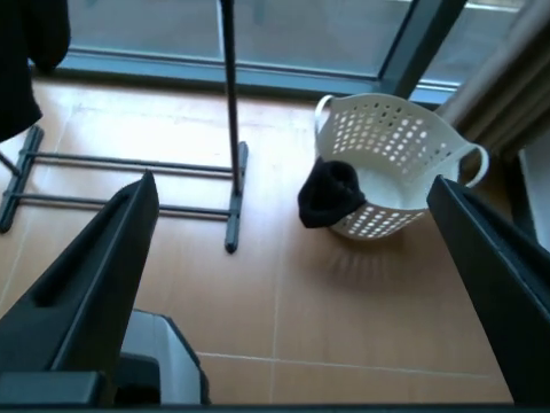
How much distance separates the camera from point x=182, y=122?
A. 73 inches
B. 106 inches
C. 51 inches
Answer: C
Estimate the camera's range to point x=196, y=33.
A. 181 inches
B. 53 inches
C. 337 inches
D. 98 inches
Answer: B
What's the distance from my viewpoint to point x=414, y=172?
A. 47 inches
B. 72 inches
Answer: A
What distance is point x=76, y=209 from the camera at?
A. 45 inches
B. 29 inches
Answer: A
Please tell me the depth of point x=154, y=262 as seen from the camera.
A. 14 inches
B. 44 inches
C. 24 inches
Answer: B
Estimate the distance from the camera to point x=325, y=382.
A. 97 inches
B. 40 inches
C. 62 inches
D. 152 inches
Answer: B
What's the as-the-crow-flies distance from point x=275, y=298 to point x=325, y=382?
A. 50 inches
B. 18 inches
C. 10 inches
D. 30 inches
Answer: C
Please tell me the depth of point x=275, y=298 as seen from the camera.
A. 43 inches
B. 82 inches
Answer: A
